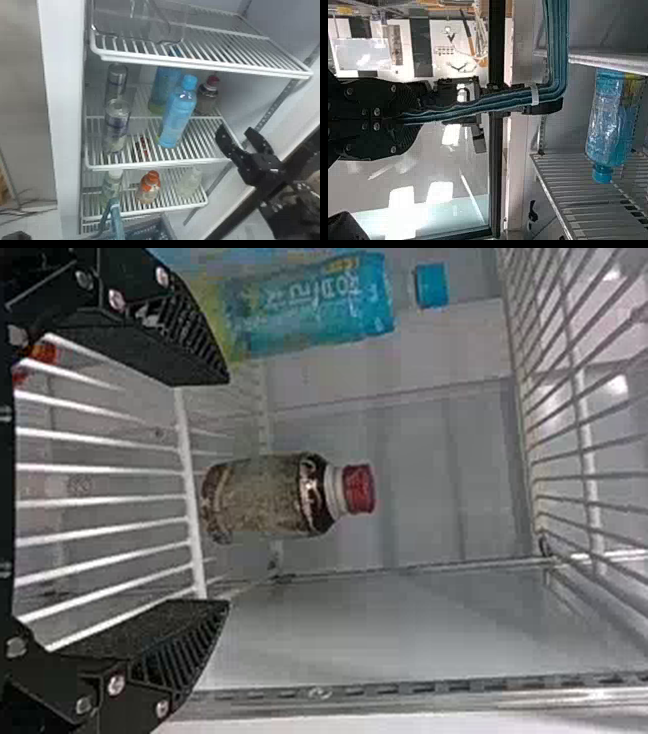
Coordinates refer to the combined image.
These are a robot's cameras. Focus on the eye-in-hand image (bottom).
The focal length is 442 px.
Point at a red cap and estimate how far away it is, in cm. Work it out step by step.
Pixel: (359, 490)
Edges: (356, 465), (362, 512)
Size in pixels = √((362 - 356)² + (512 - 465)²) = 47 px
Physical size ≈ 3.5 cm
Depth = focal length × physical size / size in pixels = 442 × 3.5 / 47 = 32.9 cm
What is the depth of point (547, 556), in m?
0.424
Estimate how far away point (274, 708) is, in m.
0.178
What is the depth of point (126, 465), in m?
0.518
